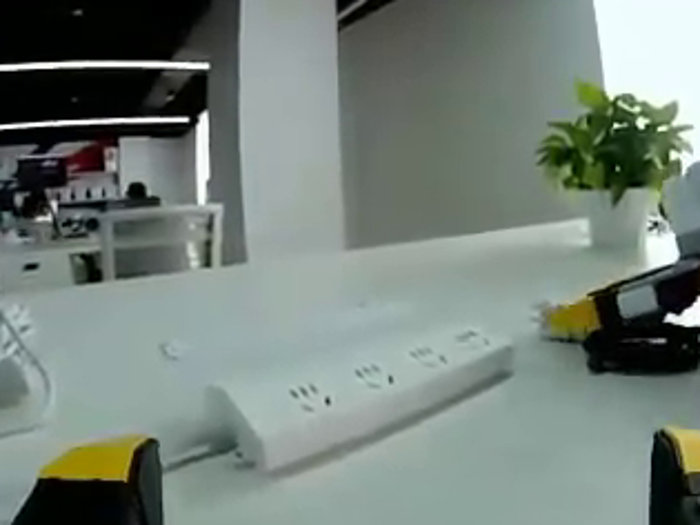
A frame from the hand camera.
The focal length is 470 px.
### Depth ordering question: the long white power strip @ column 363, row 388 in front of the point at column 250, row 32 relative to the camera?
Yes.

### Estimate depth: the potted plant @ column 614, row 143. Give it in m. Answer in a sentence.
From the lens, the potted plant @ column 614, row 143 is about 0.808 m away.

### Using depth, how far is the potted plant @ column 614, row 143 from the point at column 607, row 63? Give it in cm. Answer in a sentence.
Measured point to point, the potted plant @ column 614, row 143 and the point at column 607, row 63 are 164.0 cm apart.

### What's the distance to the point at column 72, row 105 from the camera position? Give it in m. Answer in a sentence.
The point at column 72, row 105 appears at a camera distance of 4.627 m.

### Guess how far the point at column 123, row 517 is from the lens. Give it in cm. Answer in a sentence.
From where the picture was taken, the point at column 123, row 517 is about 7.2 cm away.

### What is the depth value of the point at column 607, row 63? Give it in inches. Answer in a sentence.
The point at column 607, row 63 is at a depth of 79.0 in.

